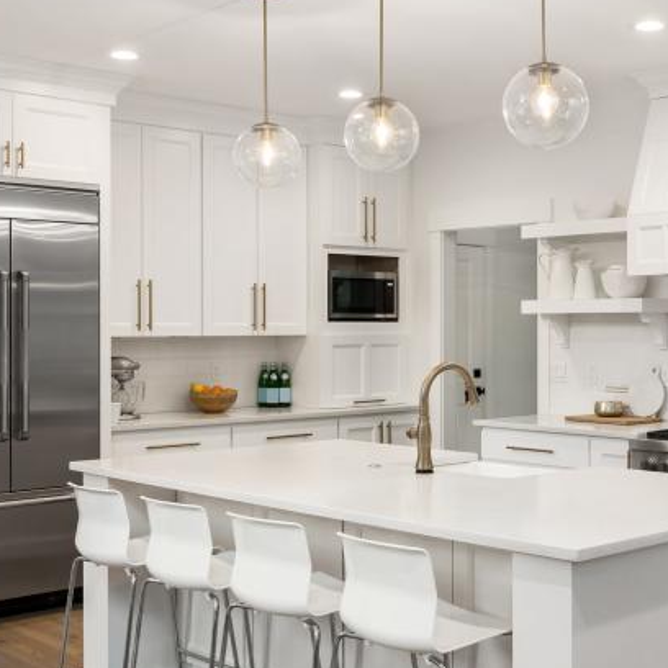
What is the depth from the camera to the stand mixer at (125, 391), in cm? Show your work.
Edges: (127, 355), (127, 419)
Real size across the view ≈ 34.1 cm
Size in pixels = 419 - 355 = 64 px
Focal length ≈ 1200 px
Depth = focal length × real size / size in pixels = 1200 × 34.1 / 64 = 639.4 cm
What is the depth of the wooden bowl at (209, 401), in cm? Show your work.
Edges: (189, 401), (237, 398)
Real size across the view ≈ 26.5 cm
Size in pixels = √((237 - 189)² + (401 - 398)²) = 48 px
Depth = focal length × real size / size in pixels = 1200 × 26.5 / 48 = 662.5 cm
